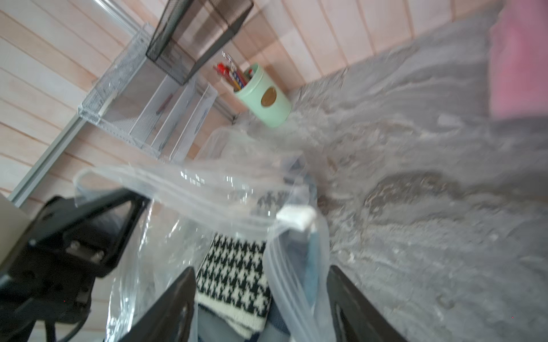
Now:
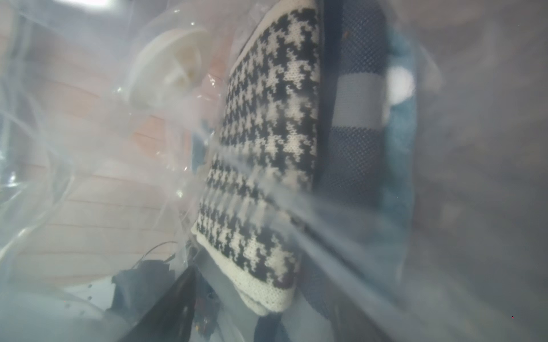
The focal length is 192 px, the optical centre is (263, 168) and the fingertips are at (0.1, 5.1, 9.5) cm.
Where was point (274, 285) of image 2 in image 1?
[257, 315]
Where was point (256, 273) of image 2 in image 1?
[248, 309]
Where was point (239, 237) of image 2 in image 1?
[238, 290]
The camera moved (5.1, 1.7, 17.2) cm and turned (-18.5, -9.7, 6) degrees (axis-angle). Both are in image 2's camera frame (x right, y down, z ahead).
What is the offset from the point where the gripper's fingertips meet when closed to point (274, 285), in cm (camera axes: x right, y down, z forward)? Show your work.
In image 1: (257, 315)
Lens distortion: small, but non-square pixels can throw off triangulation
Estimated depth ≈ 13.7 cm
Right of the camera ≈ 0.8 cm
Down from the camera ≈ 7.8 cm
Offset = (right, down, depth) − fingertips = (0.8, 7.8, 13.7) − (0.1, 5.1, 9.5) = (0.7, 2.7, 4.2) cm
Between the fingers? no
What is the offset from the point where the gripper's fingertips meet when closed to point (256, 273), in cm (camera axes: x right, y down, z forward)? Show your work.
In image 1: (248, 309)
Lens distortion: small, but non-square pixels can throw off triangulation
Estimated depth ≈ 14.8 cm
Right of the camera ≈ -0.5 cm
Down from the camera ≈ 7.5 cm
Offset = (right, down, depth) − fingertips = (-0.5, 7.5, 14.8) − (0.1, 5.1, 9.5) = (-0.6, 2.4, 5.3) cm
Between the fingers? no
